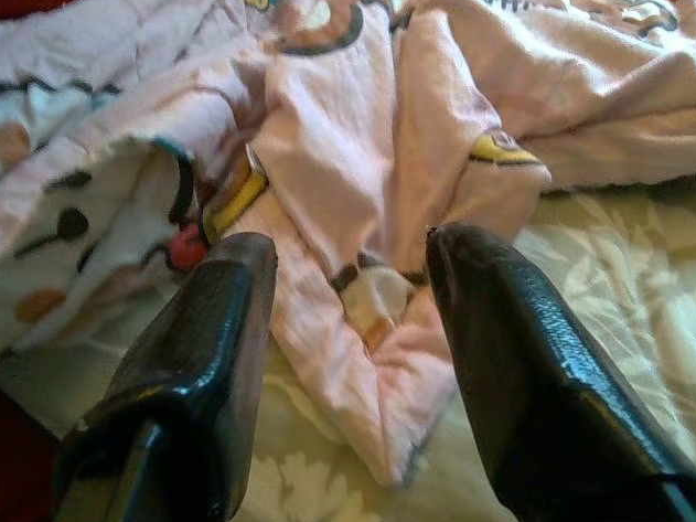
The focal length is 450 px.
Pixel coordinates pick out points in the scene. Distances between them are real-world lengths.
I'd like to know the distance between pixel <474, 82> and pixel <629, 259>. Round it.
17 cm
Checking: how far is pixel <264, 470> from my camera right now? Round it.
24 cm
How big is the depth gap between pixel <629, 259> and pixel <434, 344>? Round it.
5 cm
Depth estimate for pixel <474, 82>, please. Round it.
32 cm
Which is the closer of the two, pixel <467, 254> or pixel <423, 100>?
pixel <467, 254>
